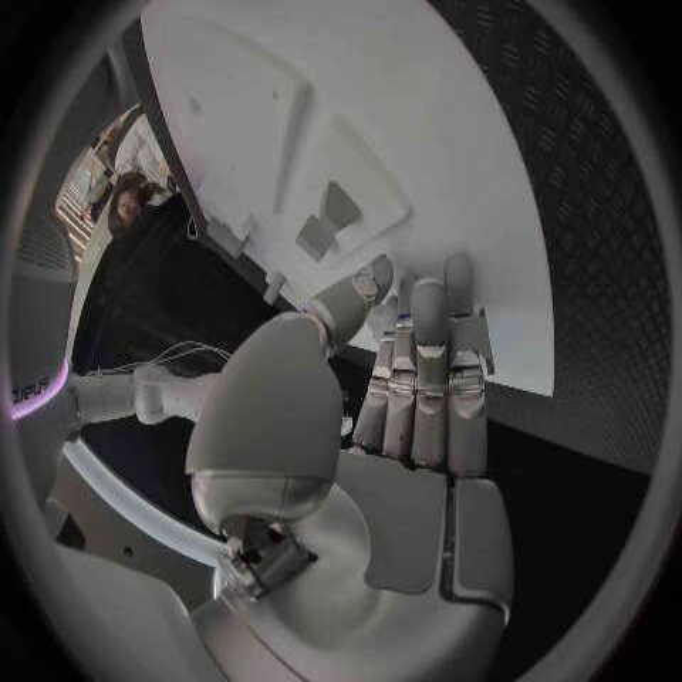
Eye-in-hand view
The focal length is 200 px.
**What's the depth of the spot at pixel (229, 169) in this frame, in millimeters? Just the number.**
121

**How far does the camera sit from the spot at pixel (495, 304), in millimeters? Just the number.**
93

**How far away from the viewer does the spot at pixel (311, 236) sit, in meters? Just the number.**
0.117

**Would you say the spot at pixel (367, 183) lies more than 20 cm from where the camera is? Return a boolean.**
False

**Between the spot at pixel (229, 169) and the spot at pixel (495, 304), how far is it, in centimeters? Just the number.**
21.4

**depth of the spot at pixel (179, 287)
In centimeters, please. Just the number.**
64.7

